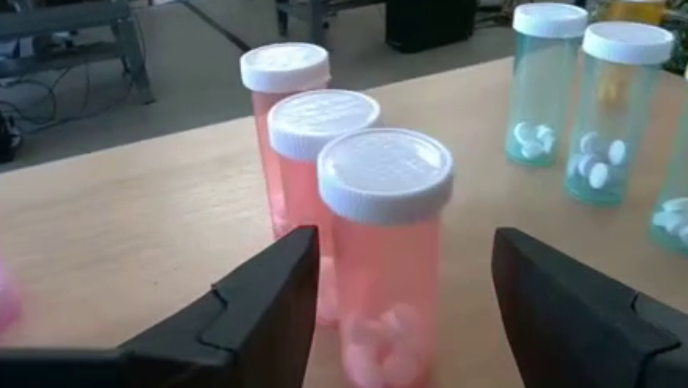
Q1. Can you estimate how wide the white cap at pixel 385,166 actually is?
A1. 2.5 cm

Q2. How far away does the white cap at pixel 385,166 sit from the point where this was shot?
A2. 9.8 cm

